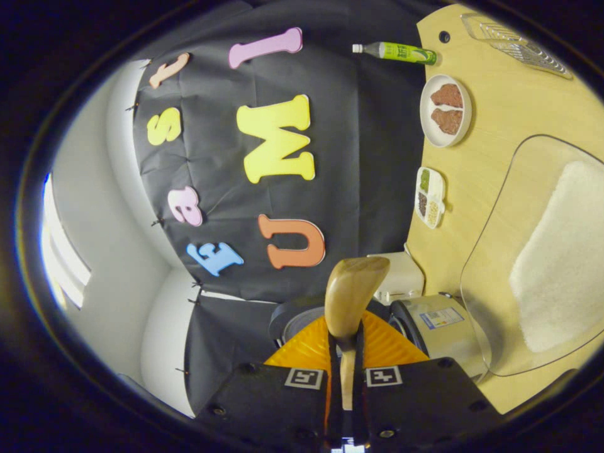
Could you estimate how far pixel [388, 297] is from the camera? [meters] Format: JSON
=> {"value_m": 0.53}
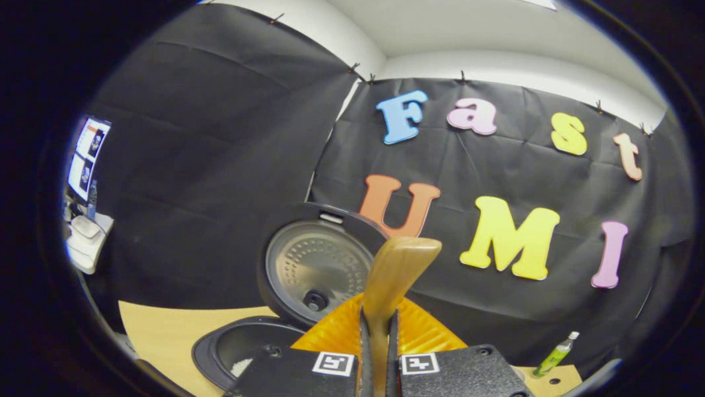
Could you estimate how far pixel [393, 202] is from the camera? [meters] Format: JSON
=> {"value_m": 0.85}
